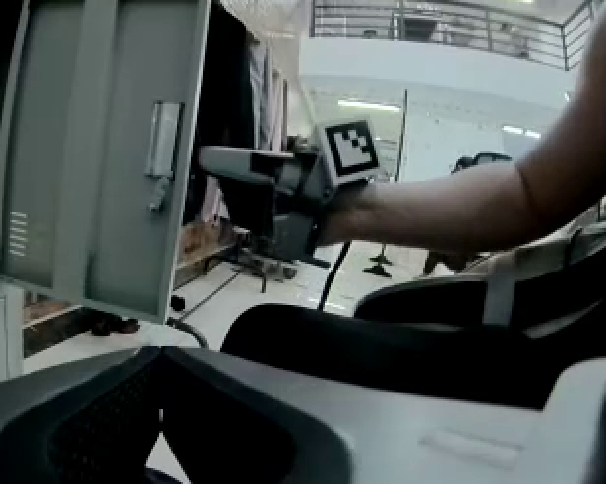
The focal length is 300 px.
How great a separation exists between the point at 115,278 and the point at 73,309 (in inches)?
39.52

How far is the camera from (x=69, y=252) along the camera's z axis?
282mm

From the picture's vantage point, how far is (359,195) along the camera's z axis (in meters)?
0.324

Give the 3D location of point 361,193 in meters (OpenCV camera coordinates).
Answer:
(0.061, -0.049, 0.325)

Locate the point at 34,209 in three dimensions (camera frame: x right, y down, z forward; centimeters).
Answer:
(-32.5, -3.5, 26.3)

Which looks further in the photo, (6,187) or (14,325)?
(14,325)

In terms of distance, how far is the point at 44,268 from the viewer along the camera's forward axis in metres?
0.278

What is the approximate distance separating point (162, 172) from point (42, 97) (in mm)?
194

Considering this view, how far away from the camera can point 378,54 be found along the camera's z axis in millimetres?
3150

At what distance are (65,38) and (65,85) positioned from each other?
67mm

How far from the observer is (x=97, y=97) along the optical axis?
0.259m

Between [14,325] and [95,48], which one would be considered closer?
[95,48]

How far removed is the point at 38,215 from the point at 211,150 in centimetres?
24.0

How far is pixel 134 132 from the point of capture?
28.4 cm

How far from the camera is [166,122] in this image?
290mm

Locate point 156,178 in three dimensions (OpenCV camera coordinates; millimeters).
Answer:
(-160, -72, 300)

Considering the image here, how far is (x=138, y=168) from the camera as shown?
0.292m

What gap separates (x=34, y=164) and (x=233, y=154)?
25.7cm

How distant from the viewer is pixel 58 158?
26.0 centimetres

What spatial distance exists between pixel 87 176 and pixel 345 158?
286 millimetres
